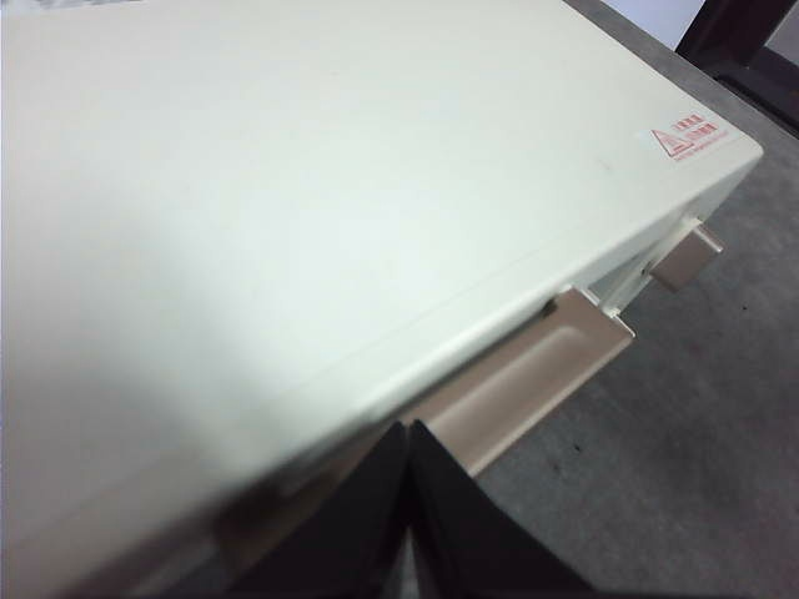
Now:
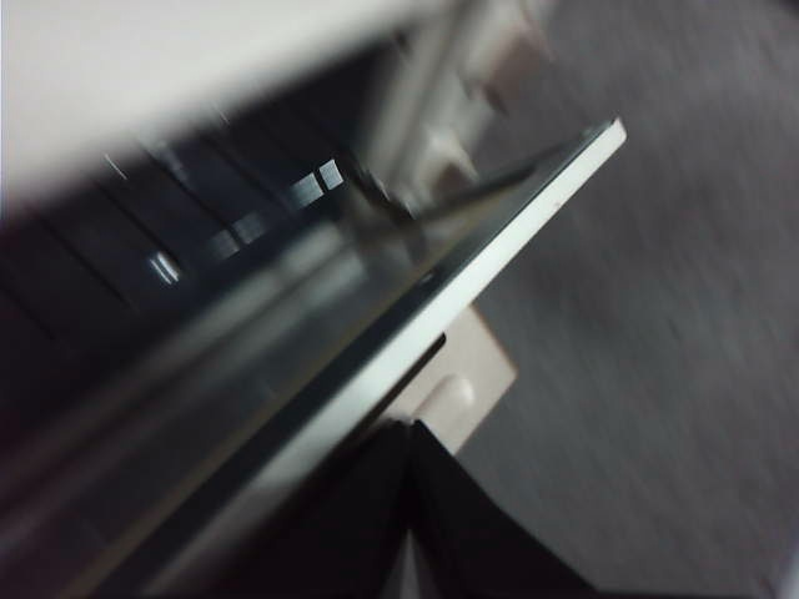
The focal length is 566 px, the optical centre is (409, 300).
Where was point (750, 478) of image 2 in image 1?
out of view
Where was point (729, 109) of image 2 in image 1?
out of view
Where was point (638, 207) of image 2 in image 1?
[749, 393]
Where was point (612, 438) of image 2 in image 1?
out of view
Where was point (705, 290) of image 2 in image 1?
out of view
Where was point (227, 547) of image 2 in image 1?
on the gripper
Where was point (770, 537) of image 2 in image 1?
out of view
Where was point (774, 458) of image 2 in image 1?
out of view
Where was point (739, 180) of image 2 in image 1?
out of view
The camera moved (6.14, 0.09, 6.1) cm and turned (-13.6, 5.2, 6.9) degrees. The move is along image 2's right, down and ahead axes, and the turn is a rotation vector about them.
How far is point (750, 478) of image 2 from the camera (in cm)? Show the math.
Same point in image 1: out of view, so can't triangulate
Estimated depth ≈ 33.7 cm
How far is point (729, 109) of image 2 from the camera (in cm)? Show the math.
Same point in image 1: out of view, so can't triangulate
Estimated depth ≈ 49.9 cm
